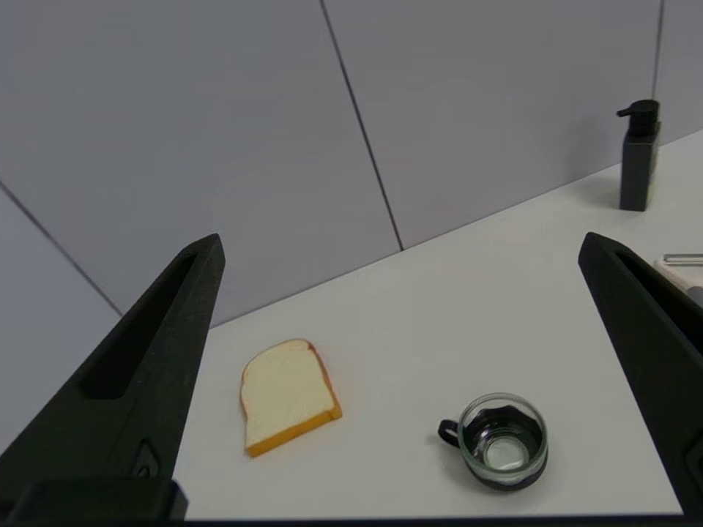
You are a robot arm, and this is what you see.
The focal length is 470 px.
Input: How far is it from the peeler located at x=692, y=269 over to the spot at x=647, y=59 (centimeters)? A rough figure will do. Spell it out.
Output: thirty centimetres
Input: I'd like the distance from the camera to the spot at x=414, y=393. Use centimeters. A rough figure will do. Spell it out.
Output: fifty-two centimetres
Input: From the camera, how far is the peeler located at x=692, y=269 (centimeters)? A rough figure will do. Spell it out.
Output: fifty-two centimetres
